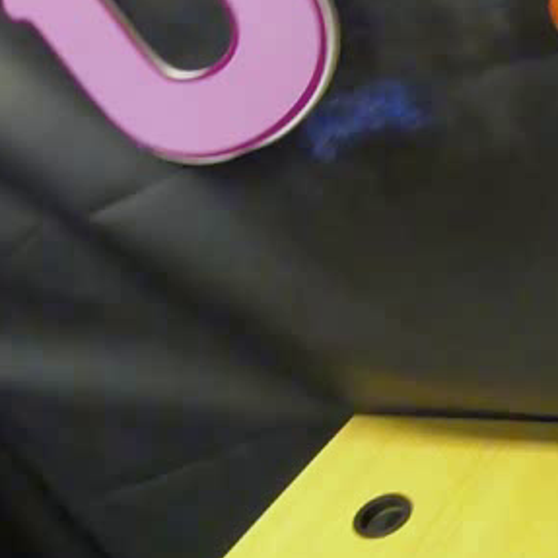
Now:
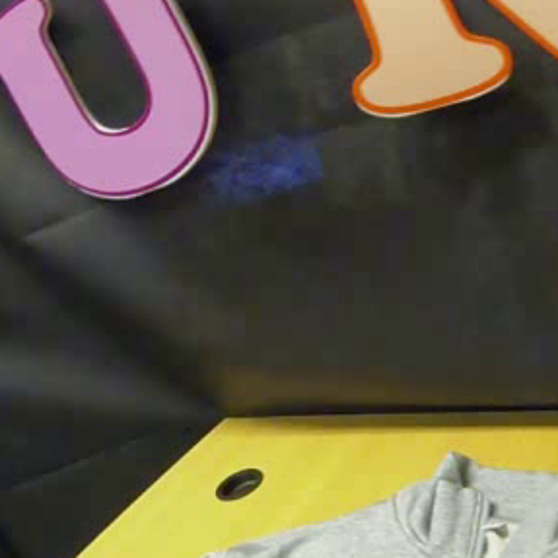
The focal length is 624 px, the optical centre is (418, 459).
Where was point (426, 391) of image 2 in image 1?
out of view
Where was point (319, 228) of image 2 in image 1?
[495, 195]
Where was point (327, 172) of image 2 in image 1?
[502, 121]
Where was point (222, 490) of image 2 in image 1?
[361, 521]
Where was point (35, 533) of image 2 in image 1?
[138, 546]
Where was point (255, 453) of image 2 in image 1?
[398, 470]
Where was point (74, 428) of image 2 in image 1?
[173, 430]
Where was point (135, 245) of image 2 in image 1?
[233, 219]
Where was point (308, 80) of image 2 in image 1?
out of view
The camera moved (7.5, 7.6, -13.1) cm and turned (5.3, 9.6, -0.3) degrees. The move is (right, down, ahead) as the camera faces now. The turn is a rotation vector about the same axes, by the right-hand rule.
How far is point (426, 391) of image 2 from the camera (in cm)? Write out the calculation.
Match in image 1: out of view, so can't triangulate
Depth ≈ 61.6 cm
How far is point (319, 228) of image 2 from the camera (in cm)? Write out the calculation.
Match in image 1: (495, 195)
Lens distortion: too large to triangulate
Depth ≈ 51.9 cm
